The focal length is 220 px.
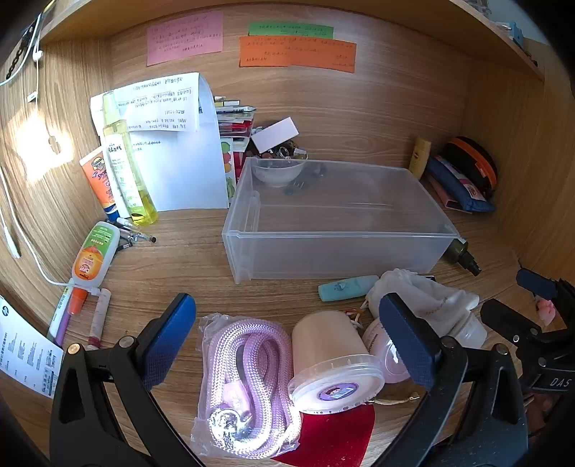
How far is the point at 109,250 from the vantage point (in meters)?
0.235

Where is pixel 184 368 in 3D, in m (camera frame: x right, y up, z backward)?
(-0.095, -0.127, -0.160)

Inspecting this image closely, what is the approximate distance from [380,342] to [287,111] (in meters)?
0.387

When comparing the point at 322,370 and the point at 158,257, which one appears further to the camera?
the point at 158,257

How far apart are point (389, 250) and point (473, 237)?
10.10 inches

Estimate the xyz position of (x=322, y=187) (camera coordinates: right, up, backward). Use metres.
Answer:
(0.055, 0.069, -0.335)

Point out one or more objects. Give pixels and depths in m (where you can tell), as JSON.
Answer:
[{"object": "tipped tub", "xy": [332, 362], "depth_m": 0.115}, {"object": "bagged lilac rope", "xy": [244, 377]}]

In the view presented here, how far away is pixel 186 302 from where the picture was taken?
0.095m

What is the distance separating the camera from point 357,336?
0.467 ft

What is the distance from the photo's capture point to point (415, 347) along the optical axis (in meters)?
0.067

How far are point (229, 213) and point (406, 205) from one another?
10.50 inches

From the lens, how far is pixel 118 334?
0.171 metres

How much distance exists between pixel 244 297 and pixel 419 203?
0.871 ft

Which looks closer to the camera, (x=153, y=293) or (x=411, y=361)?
(x=411, y=361)

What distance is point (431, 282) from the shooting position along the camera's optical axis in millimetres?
202

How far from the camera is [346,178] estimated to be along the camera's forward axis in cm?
32.1

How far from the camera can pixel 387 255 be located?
0.215 metres

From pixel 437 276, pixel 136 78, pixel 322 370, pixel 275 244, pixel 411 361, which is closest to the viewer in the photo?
pixel 411 361
